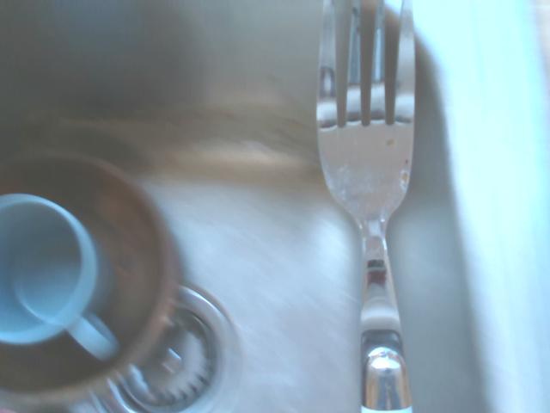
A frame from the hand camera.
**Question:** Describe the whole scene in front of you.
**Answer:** I'm looking into a metal sink. A shiny metal fork with its tines pointing up the image is on the right, and a pale blue cup sits in a round brown bowl on the left. The bowl partly covers the sink's drain, and the picture is rather blurry.

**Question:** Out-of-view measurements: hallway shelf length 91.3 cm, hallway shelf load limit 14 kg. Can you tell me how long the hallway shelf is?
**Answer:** The hallway shelf is 91.3 cm long.

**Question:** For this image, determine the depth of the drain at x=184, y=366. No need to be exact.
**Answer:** 352 mm

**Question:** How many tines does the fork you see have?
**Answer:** Four tines.

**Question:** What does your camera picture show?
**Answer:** It shows a metal sink with a fork on the right and a light-coloured cup inside a brown bowl near the drain on the left.

